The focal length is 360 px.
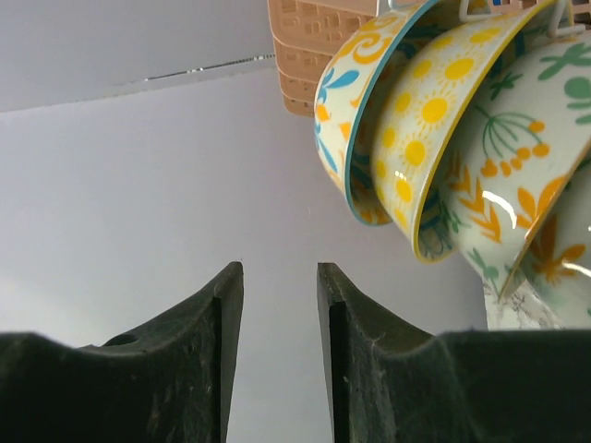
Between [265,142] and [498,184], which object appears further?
[265,142]

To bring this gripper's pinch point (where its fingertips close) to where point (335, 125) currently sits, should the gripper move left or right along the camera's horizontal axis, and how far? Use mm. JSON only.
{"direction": "right", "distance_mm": 24}

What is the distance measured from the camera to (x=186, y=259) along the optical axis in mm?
618

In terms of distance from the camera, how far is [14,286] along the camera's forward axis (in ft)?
2.09

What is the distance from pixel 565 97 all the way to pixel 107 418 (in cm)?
13.8

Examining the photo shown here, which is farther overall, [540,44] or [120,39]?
[120,39]

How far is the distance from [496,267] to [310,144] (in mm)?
505

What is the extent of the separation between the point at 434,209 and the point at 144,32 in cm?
47.6

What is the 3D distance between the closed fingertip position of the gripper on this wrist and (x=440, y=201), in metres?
0.07

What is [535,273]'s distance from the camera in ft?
0.43

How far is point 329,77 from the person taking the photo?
6.64 inches

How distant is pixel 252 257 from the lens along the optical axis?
61.3 cm

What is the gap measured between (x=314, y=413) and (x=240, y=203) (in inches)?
14.72

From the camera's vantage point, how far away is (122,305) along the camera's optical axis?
0.63 meters

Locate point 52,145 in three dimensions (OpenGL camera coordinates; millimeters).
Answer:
(-432, 137, -634)

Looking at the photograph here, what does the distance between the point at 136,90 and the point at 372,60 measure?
1.924 ft

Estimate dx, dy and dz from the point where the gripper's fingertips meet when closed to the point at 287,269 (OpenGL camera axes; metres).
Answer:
(-0.009, -0.060, -0.462)

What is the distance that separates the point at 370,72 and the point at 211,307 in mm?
109

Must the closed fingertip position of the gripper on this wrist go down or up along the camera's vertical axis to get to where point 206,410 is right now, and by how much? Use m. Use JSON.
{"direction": "down", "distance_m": 0.024}

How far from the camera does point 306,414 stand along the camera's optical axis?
0.61 meters

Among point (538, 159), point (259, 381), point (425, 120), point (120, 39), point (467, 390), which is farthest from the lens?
point (259, 381)

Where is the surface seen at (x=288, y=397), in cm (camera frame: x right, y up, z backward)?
(-1.5, -29.3, -60.9)

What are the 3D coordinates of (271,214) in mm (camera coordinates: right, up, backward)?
(-42, 14, -612)

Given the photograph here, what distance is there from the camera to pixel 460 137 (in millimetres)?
135

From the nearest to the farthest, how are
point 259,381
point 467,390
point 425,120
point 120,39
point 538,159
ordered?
1. point 467,390
2. point 538,159
3. point 425,120
4. point 120,39
5. point 259,381

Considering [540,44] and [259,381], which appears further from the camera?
[259,381]

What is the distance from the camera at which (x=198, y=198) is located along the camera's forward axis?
0.62 m
